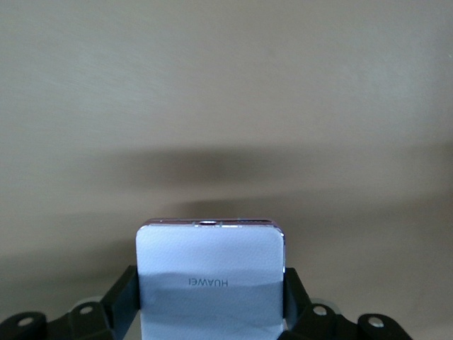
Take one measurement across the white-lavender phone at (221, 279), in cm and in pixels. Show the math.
Real size ≈ 7.4 cm
Edge pixels: (139, 279), (282, 279)
Apparent size = 282 - 139 = 143 px
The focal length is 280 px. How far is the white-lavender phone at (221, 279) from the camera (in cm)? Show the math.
Distance from the camera = focal length * real size / apparent size = 280 * 7.4 / 143 = 14.5 cm
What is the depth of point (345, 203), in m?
0.26
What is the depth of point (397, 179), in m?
0.26
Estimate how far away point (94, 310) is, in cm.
11.0
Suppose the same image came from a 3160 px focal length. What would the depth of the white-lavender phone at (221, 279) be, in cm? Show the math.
Distance from the camera = focal length * real size / apparent size = 3160 * 7.4 / 143 = 163.5 cm
